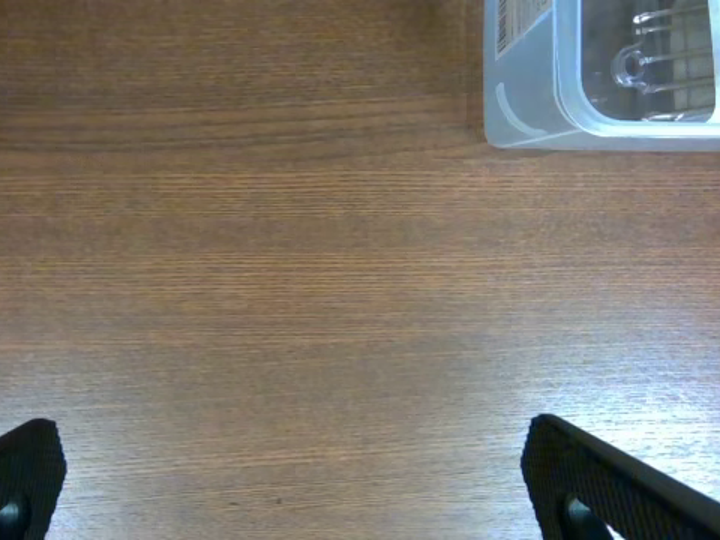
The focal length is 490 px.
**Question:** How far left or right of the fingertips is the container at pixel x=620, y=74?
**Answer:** 18.2 cm to the right

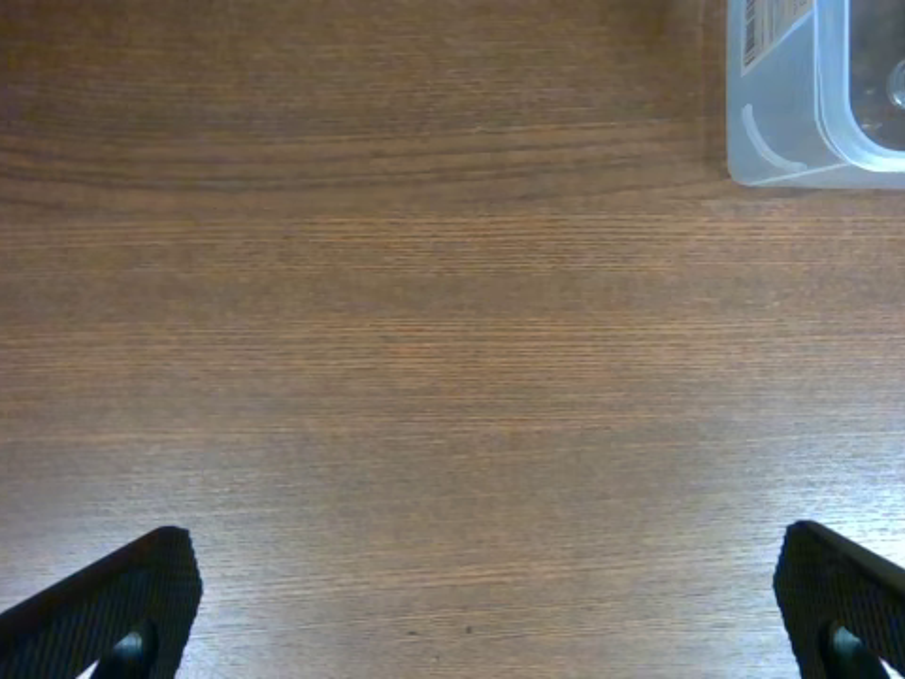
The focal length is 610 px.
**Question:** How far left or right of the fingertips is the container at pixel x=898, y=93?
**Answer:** 18.1 cm to the right

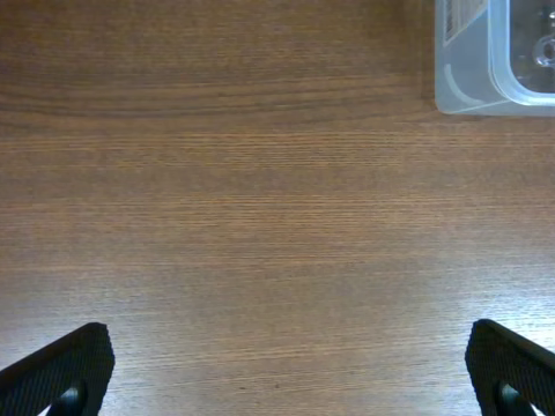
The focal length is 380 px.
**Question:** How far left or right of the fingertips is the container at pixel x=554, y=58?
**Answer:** 19.1 cm to the right

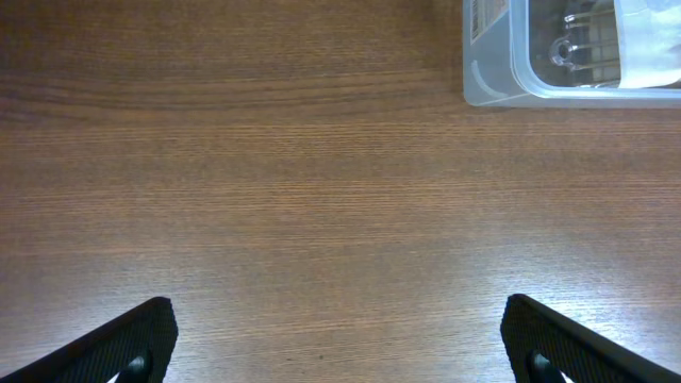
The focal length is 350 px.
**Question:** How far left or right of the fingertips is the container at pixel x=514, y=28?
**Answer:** 9.1 cm to the right

